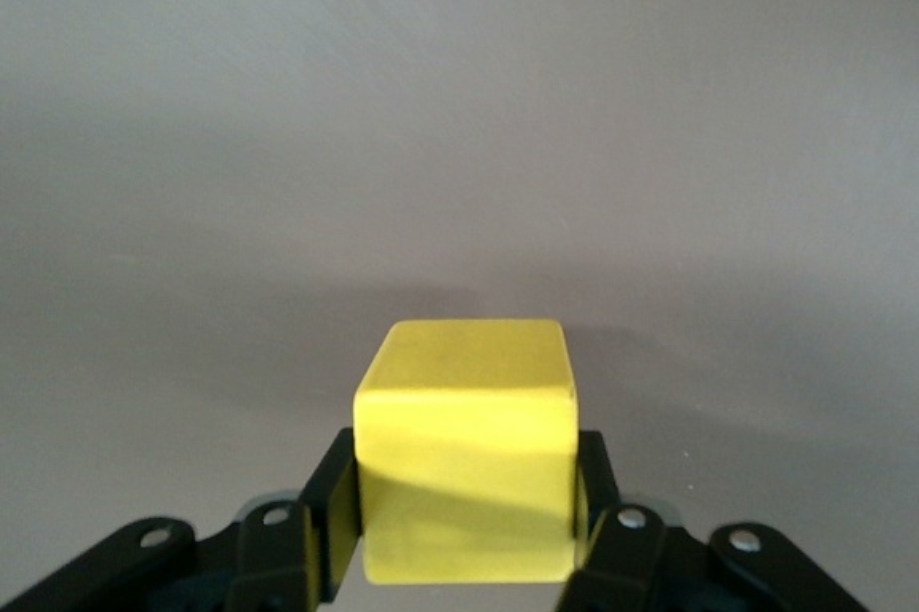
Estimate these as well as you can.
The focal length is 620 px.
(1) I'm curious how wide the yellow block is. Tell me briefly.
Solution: Maybe 4.9cm.
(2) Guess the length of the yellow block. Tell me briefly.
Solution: I'd say 6.9cm.
